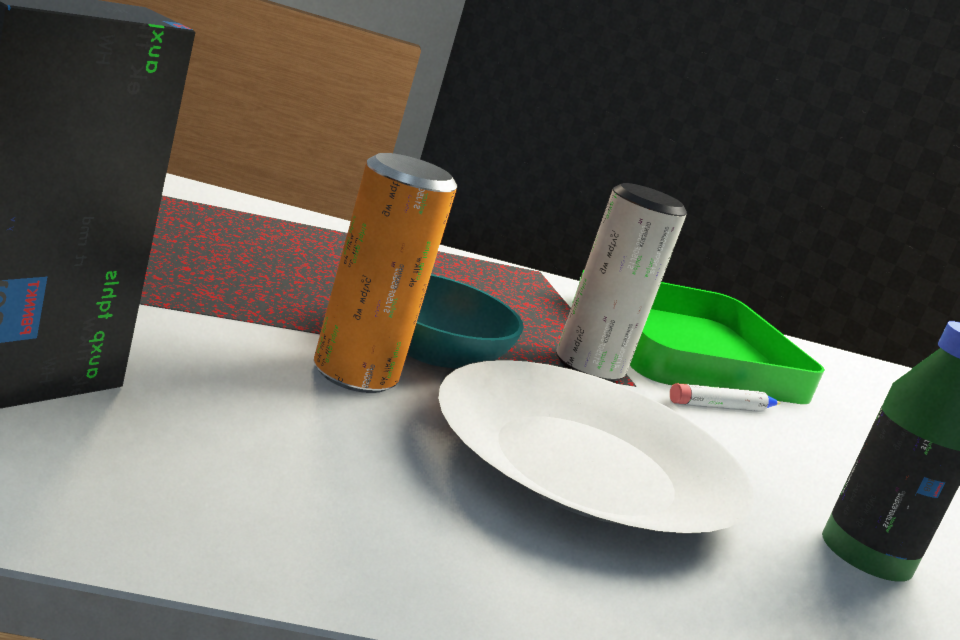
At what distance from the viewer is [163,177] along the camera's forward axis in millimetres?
525

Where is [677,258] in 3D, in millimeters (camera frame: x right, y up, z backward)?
(589, 183, -3255)

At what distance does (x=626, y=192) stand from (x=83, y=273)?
1.205 feet

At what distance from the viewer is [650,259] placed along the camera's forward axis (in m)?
0.739

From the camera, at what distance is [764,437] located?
77.1 centimetres

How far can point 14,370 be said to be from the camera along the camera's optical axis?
1.664ft

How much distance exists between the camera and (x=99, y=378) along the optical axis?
55.0cm

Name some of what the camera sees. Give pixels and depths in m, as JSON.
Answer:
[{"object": "tray", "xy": [721, 336], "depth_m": 0.957}, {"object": "plate", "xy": [596, 447], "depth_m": 0.661}]

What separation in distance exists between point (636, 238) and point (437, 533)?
0.950ft

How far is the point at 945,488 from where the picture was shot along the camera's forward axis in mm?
603

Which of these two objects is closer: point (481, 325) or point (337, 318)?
point (337, 318)

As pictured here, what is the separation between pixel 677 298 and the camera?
974 mm

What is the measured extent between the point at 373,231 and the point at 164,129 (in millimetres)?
136

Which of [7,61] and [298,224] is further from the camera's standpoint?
[298,224]

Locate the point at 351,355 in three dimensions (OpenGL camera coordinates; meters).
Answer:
(-0.074, -0.021, -0.631)

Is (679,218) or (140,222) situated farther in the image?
(679,218)

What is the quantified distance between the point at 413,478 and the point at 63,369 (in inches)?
7.14

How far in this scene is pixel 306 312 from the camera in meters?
0.730
